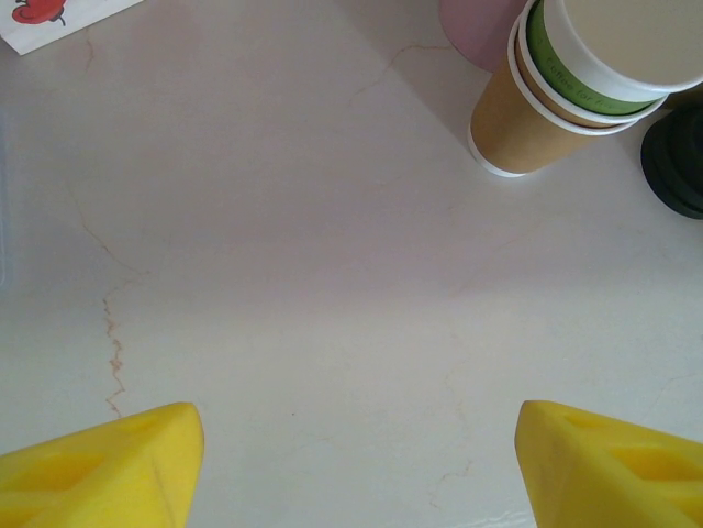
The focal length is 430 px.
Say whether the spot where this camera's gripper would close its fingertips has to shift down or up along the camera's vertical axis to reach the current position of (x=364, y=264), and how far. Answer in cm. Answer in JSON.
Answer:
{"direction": "up", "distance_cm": 3.4}

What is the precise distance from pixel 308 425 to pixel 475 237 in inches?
6.63

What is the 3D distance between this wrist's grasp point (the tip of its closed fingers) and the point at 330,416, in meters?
0.184

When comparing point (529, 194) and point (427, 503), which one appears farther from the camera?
point (529, 194)

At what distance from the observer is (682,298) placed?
12.49 inches

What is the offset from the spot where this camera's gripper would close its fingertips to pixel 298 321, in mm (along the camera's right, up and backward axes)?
(-36, -2, -182)

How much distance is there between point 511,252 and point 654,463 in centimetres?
24.7

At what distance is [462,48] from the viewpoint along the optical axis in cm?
33.0

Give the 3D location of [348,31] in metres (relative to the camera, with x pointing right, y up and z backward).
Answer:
(-0.002, 0.175, -0.325)

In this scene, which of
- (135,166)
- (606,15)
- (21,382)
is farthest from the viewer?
(135,166)

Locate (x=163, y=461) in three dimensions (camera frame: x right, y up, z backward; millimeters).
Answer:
(-34, -36, -77)

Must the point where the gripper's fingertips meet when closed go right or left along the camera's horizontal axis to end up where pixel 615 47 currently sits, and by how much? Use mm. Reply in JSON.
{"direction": "right", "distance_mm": 115}

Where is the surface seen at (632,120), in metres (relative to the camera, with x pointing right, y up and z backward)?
(0.143, 0.073, -0.218)

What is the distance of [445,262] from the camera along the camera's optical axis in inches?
11.71

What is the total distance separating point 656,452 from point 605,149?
12.87 inches

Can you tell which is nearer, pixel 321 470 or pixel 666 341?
pixel 321 470

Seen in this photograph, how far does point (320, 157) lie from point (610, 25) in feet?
0.587

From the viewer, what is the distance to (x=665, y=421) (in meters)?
0.296

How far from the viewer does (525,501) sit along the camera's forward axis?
0.273 metres

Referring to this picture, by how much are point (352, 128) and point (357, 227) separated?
7.4cm

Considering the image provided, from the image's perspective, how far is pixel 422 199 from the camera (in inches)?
12.00

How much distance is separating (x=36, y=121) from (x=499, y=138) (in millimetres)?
300

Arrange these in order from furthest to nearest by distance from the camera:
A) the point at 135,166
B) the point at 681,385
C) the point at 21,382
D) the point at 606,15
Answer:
the point at 681,385, the point at 135,166, the point at 21,382, the point at 606,15

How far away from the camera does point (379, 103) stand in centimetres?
31.6

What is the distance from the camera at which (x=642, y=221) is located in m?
0.326

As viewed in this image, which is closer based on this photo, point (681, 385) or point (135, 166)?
point (135, 166)

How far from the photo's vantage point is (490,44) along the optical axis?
31.2 cm
